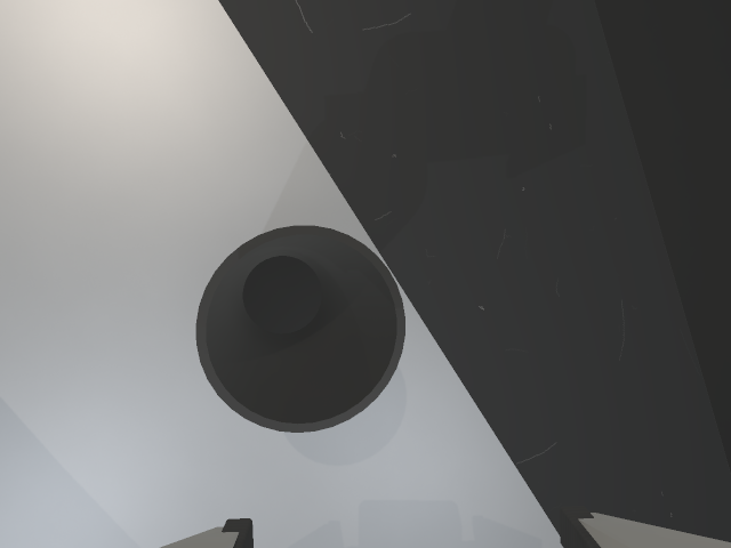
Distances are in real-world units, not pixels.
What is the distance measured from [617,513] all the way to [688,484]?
0.055m

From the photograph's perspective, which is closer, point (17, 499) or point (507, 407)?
point (17, 499)

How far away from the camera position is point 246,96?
26.7cm

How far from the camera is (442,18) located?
287 mm

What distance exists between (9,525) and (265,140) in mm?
228

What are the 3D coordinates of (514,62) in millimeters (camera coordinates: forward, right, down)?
(298, 85, -121)

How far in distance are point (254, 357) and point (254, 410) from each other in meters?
0.052

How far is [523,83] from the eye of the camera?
0.985ft

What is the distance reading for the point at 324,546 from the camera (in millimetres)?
292

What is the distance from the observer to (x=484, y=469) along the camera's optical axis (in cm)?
31.0

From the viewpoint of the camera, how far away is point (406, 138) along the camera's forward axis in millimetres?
287

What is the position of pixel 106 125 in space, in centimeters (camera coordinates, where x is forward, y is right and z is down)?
(25.4, -12.6, -7.2)

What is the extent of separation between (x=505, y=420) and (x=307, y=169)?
18.6 cm

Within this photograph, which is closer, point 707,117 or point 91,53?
point 91,53

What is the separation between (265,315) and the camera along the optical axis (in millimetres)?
272

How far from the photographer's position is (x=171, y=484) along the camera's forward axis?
271 mm
